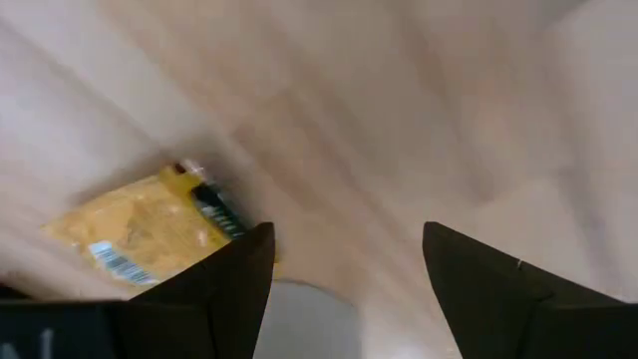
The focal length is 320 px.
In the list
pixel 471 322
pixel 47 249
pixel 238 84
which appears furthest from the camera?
pixel 47 249

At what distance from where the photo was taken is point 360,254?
14.7 cm

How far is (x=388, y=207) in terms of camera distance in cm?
13.0

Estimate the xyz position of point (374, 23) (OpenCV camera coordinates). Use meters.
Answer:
(0.015, -0.045, 0.092)

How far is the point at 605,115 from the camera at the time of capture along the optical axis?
0.105 metres

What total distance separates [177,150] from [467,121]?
0.102 metres

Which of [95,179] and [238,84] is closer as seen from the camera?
[238,84]

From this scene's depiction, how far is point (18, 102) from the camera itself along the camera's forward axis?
0.360 ft

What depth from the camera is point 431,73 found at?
99 millimetres

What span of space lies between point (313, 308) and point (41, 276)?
0.466ft

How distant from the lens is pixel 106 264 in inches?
5.55

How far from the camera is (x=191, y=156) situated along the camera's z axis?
12.0 centimetres

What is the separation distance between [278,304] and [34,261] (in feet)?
0.408

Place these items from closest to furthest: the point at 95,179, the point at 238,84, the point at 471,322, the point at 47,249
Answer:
1. the point at 471,322
2. the point at 238,84
3. the point at 95,179
4. the point at 47,249

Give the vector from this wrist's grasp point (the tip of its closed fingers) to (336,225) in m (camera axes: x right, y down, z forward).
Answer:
(-0.004, -0.001, 0.028)

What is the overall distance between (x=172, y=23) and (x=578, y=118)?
5.18 inches

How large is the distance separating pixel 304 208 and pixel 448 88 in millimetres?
69

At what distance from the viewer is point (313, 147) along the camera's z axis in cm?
11.6

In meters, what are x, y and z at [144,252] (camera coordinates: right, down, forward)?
(-0.076, 0.030, 0.138)

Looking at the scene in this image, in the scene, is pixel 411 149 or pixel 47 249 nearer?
pixel 411 149

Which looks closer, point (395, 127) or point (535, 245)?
point (395, 127)

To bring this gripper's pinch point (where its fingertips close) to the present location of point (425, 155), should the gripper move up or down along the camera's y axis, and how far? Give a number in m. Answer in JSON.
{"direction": "up", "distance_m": 0.029}

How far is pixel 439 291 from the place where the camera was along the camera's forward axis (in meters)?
0.096

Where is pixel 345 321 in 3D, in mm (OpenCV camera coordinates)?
(11, 66, 152)

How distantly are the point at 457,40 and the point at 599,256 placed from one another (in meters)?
0.122

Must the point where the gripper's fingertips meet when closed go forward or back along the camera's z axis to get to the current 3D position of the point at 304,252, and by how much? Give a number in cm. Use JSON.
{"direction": "forward", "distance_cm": 3.7}

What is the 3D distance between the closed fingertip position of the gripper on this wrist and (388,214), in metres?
0.029
